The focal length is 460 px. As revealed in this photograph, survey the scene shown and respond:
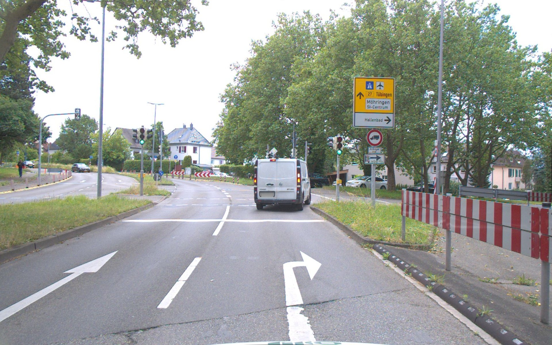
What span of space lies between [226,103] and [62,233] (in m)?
58.0

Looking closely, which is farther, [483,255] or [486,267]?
[483,255]

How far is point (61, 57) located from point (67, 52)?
1.15m

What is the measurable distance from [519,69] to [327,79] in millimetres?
24119

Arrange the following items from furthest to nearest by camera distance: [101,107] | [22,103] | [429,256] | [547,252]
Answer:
[22,103] → [101,107] → [429,256] → [547,252]

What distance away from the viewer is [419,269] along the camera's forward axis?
697 centimetres

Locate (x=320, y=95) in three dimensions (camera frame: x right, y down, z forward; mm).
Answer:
(3110, -5523, 36010)

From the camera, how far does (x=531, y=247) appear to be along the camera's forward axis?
4.95 metres

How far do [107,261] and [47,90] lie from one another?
18.4ft

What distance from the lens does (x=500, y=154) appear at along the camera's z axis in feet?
166

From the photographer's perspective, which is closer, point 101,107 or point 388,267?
point 388,267

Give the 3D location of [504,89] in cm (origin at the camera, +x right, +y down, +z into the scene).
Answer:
(1923, -655, 3992)

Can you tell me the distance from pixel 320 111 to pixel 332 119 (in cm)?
115

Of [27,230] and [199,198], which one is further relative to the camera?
[199,198]

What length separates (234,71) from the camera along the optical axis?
65.7 m

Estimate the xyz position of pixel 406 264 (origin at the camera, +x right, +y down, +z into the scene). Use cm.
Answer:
(204, 147, 751)

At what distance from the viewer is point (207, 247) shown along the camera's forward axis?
9.27 metres

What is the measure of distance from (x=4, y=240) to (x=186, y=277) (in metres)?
4.08

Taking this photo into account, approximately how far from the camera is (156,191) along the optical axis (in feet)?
84.2

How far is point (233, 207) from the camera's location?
63.6 feet

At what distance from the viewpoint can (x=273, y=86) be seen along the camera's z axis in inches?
2104

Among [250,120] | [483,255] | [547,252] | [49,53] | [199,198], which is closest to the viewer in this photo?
[547,252]

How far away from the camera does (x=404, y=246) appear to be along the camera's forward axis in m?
9.36
